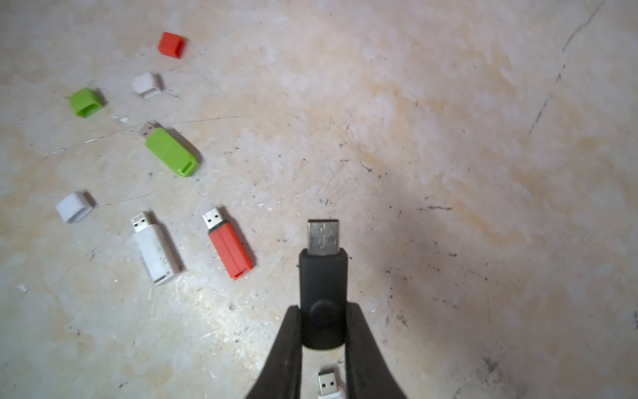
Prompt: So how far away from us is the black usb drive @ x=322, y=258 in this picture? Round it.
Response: approx. 0.08 meters

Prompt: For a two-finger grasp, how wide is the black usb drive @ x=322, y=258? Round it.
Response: approx. 0.02 meters

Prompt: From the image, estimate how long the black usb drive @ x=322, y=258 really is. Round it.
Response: approx. 0.05 meters

